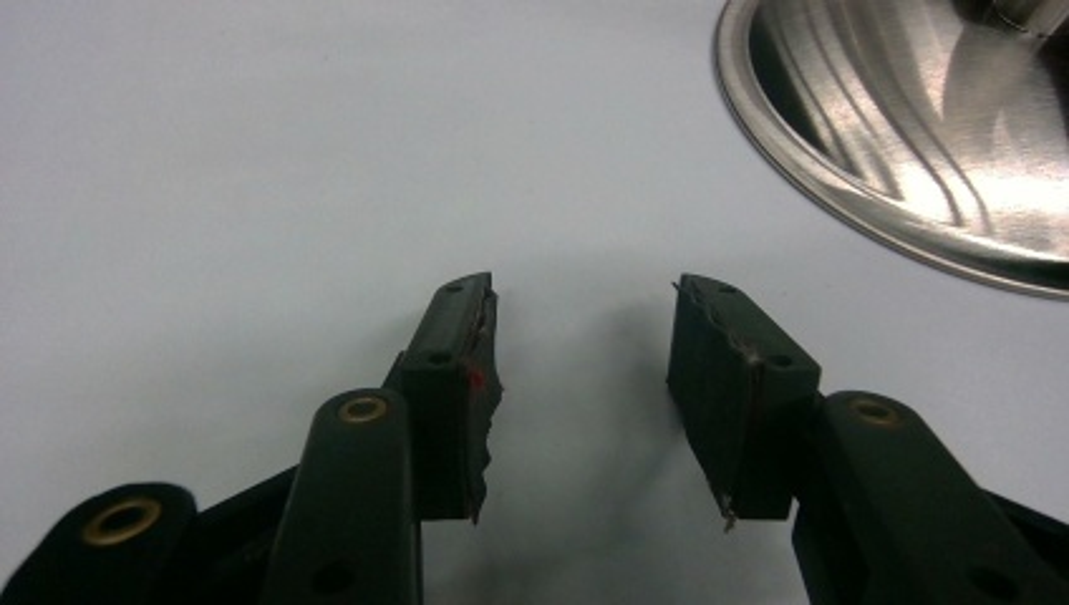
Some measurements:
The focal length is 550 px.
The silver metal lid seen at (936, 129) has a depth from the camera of 5.5 inches.
